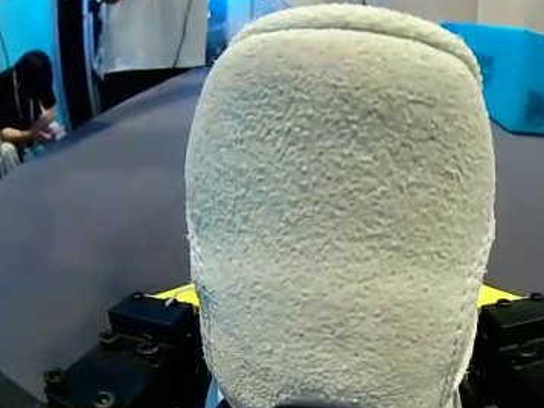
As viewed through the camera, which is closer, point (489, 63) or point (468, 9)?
point (489, 63)

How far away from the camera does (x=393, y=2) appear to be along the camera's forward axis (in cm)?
145.1

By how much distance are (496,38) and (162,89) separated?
2.094 feet

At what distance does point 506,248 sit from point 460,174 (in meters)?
0.163

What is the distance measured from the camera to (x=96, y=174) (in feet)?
0.953

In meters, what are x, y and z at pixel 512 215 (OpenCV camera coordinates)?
(0.171, 0.014, 0.185)

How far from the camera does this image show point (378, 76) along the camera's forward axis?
45 mm

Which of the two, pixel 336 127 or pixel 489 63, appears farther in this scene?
pixel 489 63

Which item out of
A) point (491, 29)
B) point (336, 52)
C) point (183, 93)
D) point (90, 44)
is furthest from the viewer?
point (90, 44)

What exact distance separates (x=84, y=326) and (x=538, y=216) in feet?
0.983

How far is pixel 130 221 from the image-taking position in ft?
0.717

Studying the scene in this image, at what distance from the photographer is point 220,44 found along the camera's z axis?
202.1 cm

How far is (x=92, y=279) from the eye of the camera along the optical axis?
0.168 meters

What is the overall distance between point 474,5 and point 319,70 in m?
1.938

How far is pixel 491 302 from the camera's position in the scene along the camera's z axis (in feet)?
0.248

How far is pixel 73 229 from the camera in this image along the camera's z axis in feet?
0.693

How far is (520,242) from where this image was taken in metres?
0.160

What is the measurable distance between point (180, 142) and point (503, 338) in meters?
0.346

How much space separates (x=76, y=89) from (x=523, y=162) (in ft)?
9.413

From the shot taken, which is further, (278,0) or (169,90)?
(278,0)

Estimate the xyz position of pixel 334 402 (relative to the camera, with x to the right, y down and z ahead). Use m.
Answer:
(0.010, 0.039, 0.053)

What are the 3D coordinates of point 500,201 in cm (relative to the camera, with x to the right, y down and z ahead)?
(17.4, 0.3, 20.2)

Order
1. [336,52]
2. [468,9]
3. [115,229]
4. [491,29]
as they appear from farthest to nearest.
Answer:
[468,9], [491,29], [115,229], [336,52]
